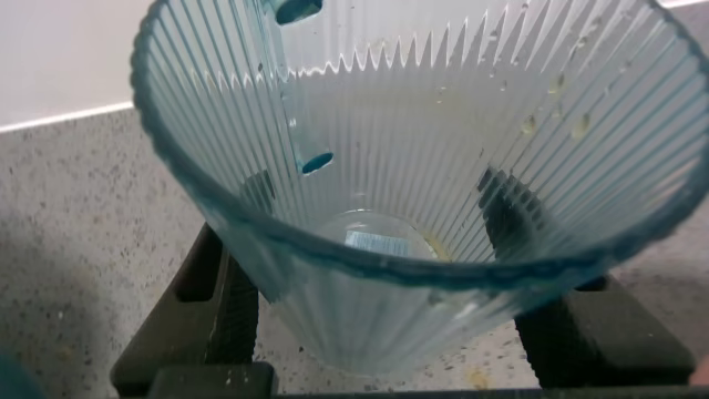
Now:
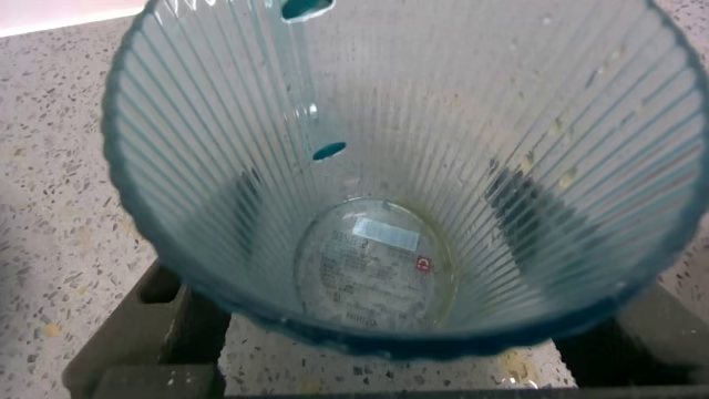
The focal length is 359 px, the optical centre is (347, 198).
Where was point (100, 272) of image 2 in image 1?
hidden
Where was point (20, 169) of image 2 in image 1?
[99, 234]
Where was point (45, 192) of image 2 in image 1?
[122, 254]
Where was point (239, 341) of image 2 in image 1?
[282, 369]
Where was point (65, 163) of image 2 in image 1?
[135, 229]
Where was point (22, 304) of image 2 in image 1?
[116, 343]
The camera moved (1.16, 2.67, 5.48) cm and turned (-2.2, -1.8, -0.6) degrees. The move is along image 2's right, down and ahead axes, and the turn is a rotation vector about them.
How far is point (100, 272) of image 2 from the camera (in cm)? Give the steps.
In image 1: hidden, so can't triangulate
Depth by eye ≈ 14.7 cm
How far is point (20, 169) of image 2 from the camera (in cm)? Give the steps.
In image 1: (99, 234)
Lens distortion: small
Without the rotation = (99, 234) rotated by (2.2, 1.8, 0.6) degrees = (116, 217)
Parallax in x = 116 − 20 = 96 px
Pixels from centre = 116 − 347 = -231 px
Depth = (focal length × move right − pixels from centre × move ahead) ÷ parallax = (359 × 1.16 − (-231) × 5.48) ÷ 96 = (416.44 − (-1265.88)) ÷ 96 = 1682.32 ÷ 96 = 17.5 cm
